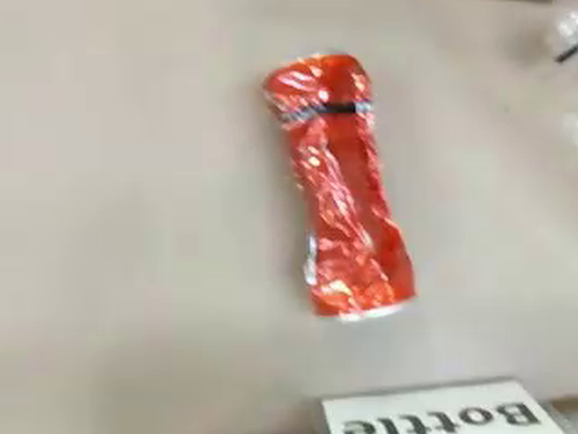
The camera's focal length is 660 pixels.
[INFO] closest to lens, the red can at pixel (340, 185) or the spot at pixel (422, 19): The red can at pixel (340, 185)
[INFO] distance from camera to the spot at pixel (236, 123): 34.7 centimetres
[INFO] measured depth of the spot at pixel (225, 261): 34.0 centimetres
[INFO] the spot at pixel (403, 261) camera range: 31.2 centimetres
[INFO] depth reading for the spot at pixel (385, 141): 35.5 centimetres
[INFO] distance between the spot at pixel (225, 261) and the red can at pixel (340, 185): 7.7 centimetres
[INFO] the spot at pixel (88, 46) distance to camera: 34.2 centimetres
[INFO] the spot at pixel (245, 15) distance to camera: 35.4 centimetres
